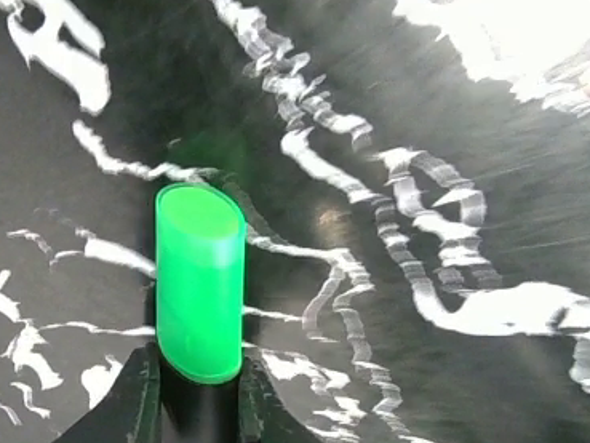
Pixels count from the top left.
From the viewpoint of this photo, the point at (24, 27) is 12 cm away.
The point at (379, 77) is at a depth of 13 cm.
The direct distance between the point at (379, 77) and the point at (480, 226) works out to 4 cm.
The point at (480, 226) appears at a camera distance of 14 cm.
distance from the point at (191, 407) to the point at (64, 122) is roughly 6 cm
